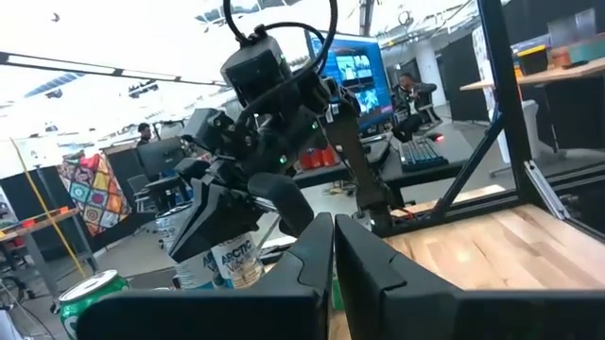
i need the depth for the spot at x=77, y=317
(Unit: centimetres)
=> 29.5 cm
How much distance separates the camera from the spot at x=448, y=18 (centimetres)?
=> 437.3 cm
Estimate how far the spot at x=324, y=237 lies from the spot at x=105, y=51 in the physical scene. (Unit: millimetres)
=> 4341 mm
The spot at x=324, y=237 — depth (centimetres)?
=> 8.4 cm
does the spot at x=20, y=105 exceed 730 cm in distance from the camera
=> no
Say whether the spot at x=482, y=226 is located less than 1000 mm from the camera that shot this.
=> yes
